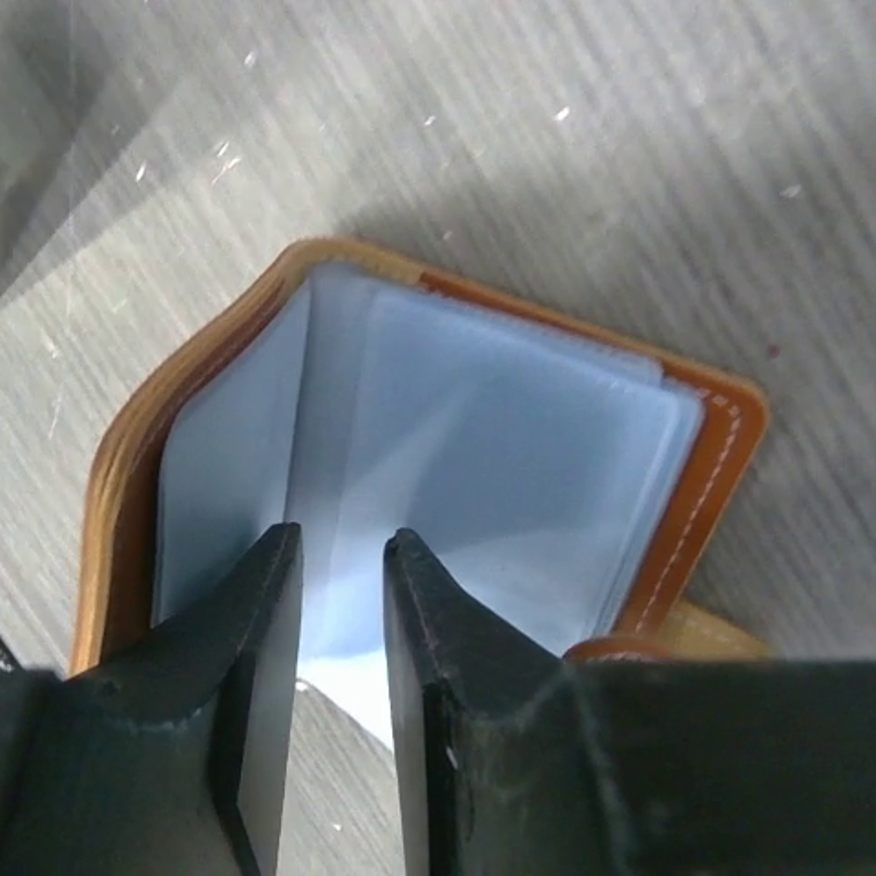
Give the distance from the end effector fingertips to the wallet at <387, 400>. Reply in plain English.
About 0.030 meters straight-line.
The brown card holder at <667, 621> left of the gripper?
no
